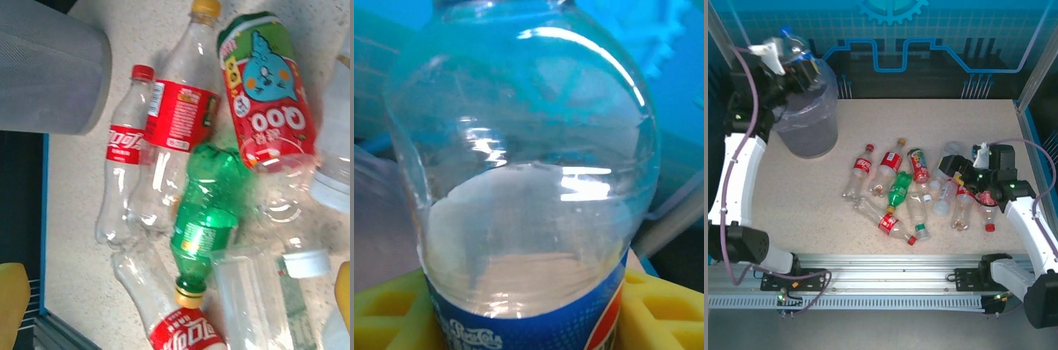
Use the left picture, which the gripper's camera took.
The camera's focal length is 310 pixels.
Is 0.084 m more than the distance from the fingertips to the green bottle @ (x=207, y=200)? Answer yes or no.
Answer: no
